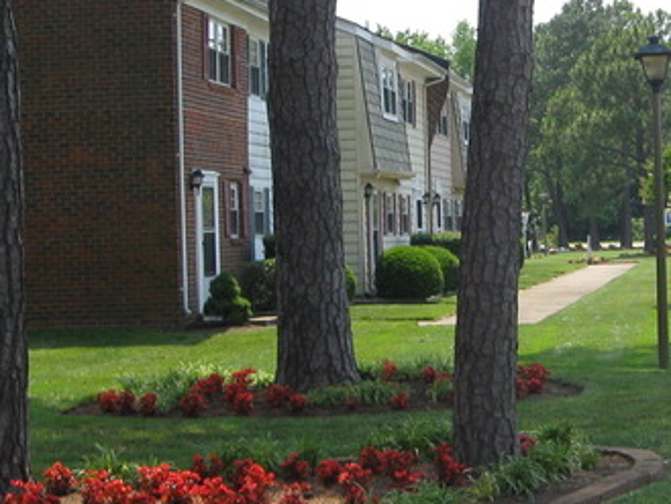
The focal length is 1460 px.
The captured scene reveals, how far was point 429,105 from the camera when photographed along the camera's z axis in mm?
40831

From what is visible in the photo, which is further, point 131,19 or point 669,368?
point 131,19

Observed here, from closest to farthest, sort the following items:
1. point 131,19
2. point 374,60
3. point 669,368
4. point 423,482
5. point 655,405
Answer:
point 423,482, point 655,405, point 669,368, point 131,19, point 374,60

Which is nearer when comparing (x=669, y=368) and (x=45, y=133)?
(x=669, y=368)

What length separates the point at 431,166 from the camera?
40.9m

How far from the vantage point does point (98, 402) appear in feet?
44.0

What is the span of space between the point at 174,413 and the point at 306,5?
3.91 m

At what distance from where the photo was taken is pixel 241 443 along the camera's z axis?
31.9ft

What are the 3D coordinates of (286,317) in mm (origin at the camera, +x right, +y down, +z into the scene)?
(-441, 610, 13817)

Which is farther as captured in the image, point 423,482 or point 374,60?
point 374,60

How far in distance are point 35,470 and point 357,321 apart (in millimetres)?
15068

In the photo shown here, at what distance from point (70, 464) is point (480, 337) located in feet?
10.3

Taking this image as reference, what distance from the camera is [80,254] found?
23.2m

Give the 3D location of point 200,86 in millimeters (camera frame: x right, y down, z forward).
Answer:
(-2145, -2685, 24337)

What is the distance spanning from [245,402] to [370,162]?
1936cm

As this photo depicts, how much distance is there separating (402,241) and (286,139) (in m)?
23.2

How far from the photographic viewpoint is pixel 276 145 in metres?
13.8

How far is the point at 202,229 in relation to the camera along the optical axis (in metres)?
24.4

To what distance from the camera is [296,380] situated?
1366cm

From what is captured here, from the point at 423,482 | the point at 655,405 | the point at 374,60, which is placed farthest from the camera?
the point at 374,60

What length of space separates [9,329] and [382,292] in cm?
2297

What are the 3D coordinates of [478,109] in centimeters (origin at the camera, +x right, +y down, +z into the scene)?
(89, -89, 906)

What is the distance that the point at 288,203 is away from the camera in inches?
540
